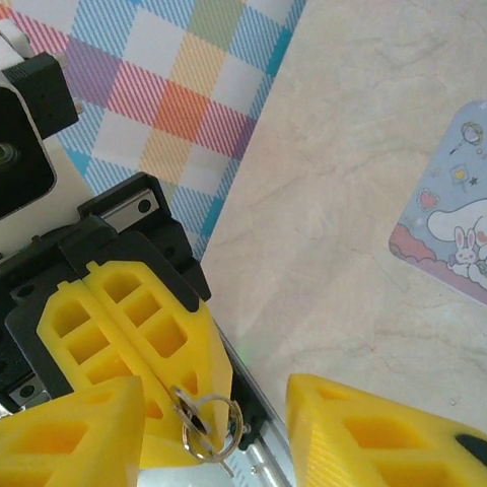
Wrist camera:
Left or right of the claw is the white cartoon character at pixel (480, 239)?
Right

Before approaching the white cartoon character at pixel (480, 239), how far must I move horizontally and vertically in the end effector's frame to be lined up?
18.2cm right, 4.2cm down

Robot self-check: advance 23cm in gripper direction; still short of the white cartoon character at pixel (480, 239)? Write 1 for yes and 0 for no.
0

